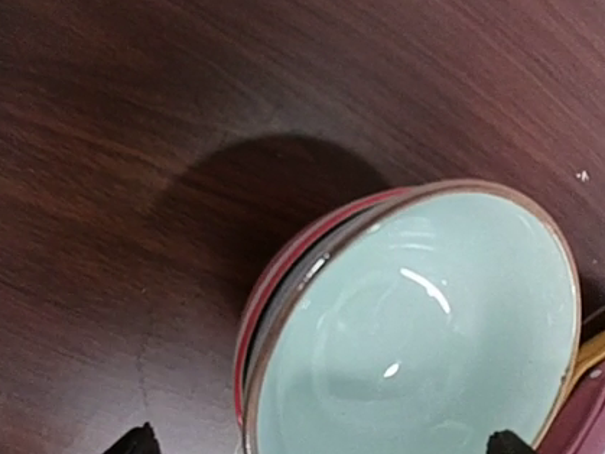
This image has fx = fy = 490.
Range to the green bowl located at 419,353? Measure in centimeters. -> It's about 17.0 centimeters away.
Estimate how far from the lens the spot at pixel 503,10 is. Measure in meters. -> Maybe 0.211 meters.
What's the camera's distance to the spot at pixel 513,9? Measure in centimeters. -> The camera is 21.3 centimeters from the spot at pixel 513,9.
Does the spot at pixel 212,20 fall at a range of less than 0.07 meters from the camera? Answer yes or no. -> no
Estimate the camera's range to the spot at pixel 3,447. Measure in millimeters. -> The depth is 162 millimeters.
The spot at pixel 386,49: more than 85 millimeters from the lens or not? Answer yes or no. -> yes
